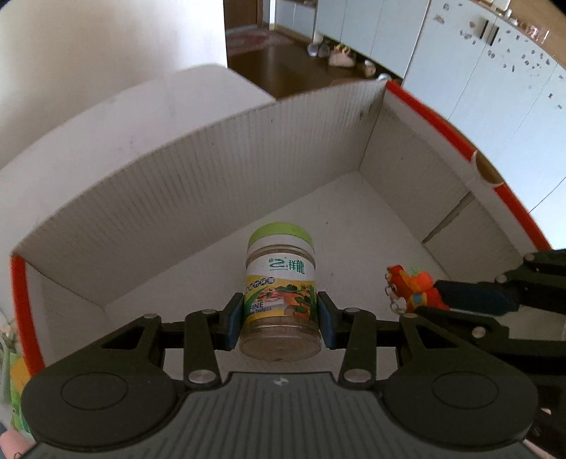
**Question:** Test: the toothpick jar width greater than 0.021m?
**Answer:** Yes

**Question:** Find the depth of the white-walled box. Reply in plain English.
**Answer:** The camera is separated from the white-walled box by 0.139m.

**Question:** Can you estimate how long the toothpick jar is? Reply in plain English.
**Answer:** Measured along its longest side, the toothpick jar is about 0.080m.

